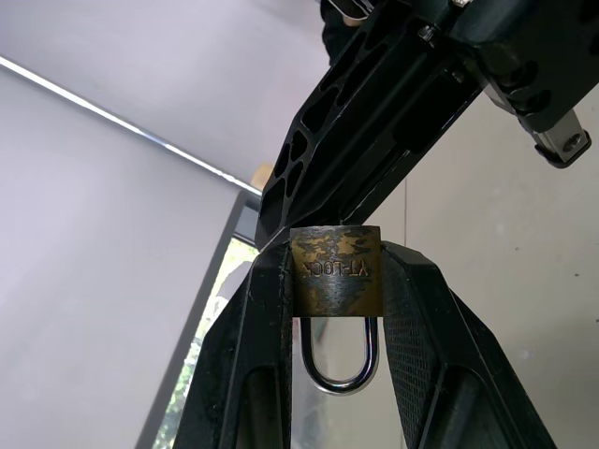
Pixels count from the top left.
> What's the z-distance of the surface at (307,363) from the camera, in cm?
About 10.0 centimetres from the camera.
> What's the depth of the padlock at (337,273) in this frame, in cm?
9.3 centimetres from the camera.
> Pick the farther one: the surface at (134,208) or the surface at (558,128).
The farther one is the surface at (134,208).
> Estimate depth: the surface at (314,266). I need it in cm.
The surface at (314,266) sits about 9.4 centimetres away.
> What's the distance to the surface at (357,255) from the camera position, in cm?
Looks like 9.4 centimetres.
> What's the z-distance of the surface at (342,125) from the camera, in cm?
The surface at (342,125) sits about 9.4 centimetres away.
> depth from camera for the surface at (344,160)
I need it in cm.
9.8 centimetres, roughly.
